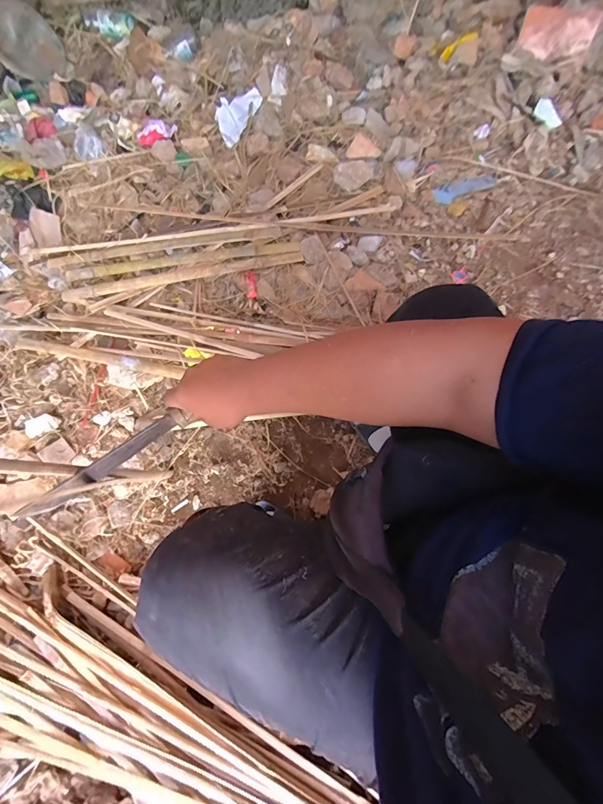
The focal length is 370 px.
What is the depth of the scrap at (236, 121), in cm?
100.7
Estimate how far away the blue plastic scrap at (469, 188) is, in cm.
97.6
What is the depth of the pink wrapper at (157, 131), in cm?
97.4
